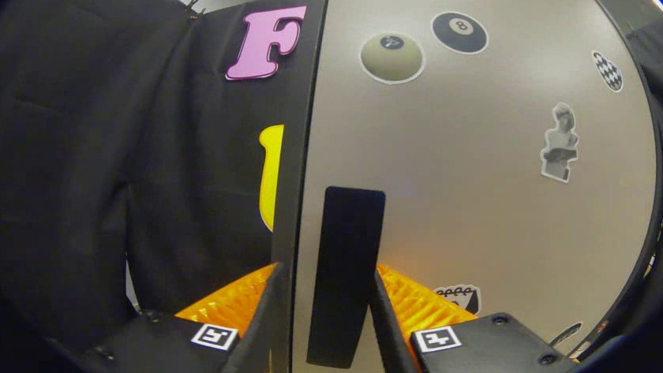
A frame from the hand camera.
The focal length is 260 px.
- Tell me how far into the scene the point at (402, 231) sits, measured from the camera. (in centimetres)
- 14.4 centimetres
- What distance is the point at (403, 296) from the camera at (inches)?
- 4.0 inches
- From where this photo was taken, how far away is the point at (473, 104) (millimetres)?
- 135 millimetres
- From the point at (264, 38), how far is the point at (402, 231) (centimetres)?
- 81.1 centimetres
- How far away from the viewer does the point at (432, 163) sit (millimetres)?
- 142 millimetres
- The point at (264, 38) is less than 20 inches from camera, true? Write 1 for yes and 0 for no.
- 0
